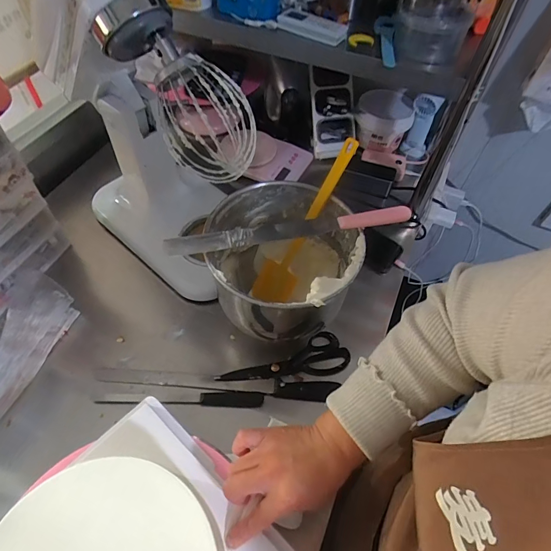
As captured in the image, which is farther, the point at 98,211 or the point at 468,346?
the point at 98,211

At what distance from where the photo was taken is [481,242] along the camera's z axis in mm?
1097

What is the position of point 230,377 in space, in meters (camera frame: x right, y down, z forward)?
(-0.074, 0.168, 0.631)

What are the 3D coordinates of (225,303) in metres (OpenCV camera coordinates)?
(-0.079, 0.044, 0.603)

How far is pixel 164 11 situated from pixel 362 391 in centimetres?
53.6

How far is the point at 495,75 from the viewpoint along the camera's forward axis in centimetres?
79.5

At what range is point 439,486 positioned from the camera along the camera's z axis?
0.889ft

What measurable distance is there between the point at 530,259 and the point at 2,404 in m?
0.72

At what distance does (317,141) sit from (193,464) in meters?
0.73

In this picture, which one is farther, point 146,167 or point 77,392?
point 146,167

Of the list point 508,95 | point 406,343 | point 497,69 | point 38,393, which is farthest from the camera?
point 508,95

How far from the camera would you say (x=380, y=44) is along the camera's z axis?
68.0 cm

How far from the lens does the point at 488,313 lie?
0.35 meters

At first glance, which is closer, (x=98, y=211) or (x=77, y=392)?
(x=77, y=392)

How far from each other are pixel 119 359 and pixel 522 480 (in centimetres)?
58.0

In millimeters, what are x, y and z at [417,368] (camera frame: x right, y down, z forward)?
(148, 97, 401)

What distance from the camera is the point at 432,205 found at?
0.86 metres

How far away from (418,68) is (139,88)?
461mm

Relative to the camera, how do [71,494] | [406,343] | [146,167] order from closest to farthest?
1. [71,494]
2. [406,343]
3. [146,167]

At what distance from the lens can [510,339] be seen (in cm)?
30.0

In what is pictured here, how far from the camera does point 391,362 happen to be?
41.5 cm

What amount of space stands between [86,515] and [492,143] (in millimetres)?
1033

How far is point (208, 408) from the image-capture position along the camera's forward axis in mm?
609
